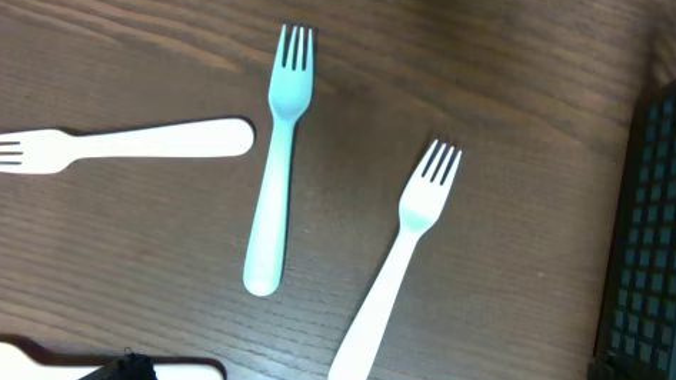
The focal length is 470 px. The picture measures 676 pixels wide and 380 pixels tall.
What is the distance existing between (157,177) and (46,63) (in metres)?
0.10

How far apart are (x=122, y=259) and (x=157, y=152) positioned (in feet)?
0.22

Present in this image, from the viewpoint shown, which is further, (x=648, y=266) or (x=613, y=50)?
(x=613, y=50)

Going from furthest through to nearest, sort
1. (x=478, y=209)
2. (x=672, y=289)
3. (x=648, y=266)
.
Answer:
(x=478, y=209)
(x=648, y=266)
(x=672, y=289)

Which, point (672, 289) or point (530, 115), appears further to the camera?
point (530, 115)

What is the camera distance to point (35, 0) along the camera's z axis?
30.0 centimetres

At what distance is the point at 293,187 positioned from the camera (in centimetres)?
28.6

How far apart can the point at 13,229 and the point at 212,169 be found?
12.3cm

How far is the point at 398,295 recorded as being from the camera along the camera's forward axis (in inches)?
10.97

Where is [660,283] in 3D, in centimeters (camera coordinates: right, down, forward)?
(16.2, 4.7, 21.8)

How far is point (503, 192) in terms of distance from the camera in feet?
0.93

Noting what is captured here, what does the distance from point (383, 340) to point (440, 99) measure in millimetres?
153

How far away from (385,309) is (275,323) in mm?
67

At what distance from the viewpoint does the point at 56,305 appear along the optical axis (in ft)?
0.93

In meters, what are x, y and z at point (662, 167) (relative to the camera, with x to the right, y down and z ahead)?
(0.176, -0.012, 0.239)

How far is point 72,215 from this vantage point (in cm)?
28.8

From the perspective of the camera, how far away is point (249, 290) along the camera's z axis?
10.93 inches

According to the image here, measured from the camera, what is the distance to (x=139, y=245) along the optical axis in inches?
11.22

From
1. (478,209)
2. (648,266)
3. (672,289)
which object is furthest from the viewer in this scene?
(478,209)

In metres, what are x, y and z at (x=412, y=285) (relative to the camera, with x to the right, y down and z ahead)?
(0.046, 0.058, 0.279)

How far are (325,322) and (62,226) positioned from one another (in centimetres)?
16.8

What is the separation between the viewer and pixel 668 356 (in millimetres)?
197
